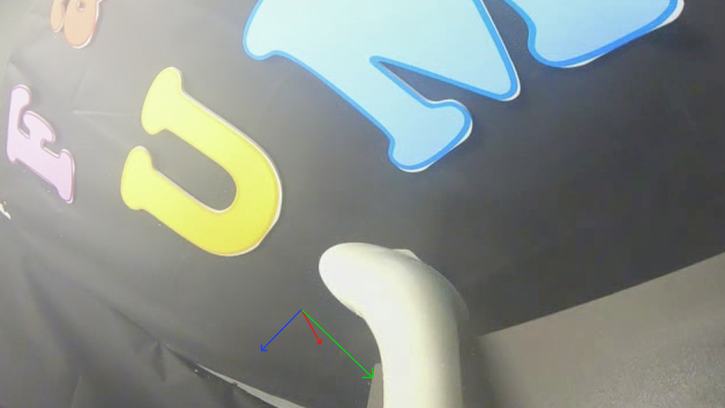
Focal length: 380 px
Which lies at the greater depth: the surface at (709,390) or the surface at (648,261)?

surface at (648,261)

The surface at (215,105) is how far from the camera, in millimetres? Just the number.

467

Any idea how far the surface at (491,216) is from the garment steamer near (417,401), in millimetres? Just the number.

345

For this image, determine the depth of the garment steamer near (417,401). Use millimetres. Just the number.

115

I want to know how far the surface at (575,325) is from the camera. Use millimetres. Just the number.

146

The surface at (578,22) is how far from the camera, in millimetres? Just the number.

258

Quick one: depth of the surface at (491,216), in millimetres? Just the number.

427

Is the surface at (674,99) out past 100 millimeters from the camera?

Yes

